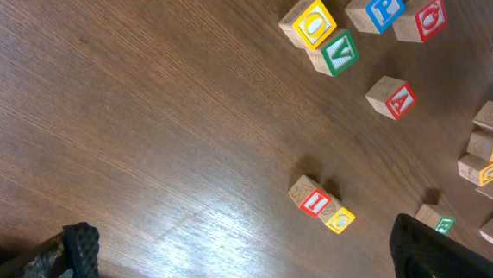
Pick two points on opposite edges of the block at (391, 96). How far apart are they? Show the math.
Physical size: about 4.1 cm
Opposite edges: (377, 83), (406, 111)
Size in pixels = sqrt((406 - 377)^2 + (111 - 83)^2) = 40 px
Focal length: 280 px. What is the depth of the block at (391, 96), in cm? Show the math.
Depth = focal length * physical size / size in pixels = 280 * 4.1 / 40 = 28.7 cm
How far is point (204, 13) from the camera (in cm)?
23.5
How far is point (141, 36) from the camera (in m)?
0.23
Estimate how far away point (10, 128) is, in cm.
23.4
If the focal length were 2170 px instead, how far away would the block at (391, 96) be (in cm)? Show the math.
Depth = focal length * physical size / size in pixels = 2170 * 4.1 / 40 = 222.4 cm
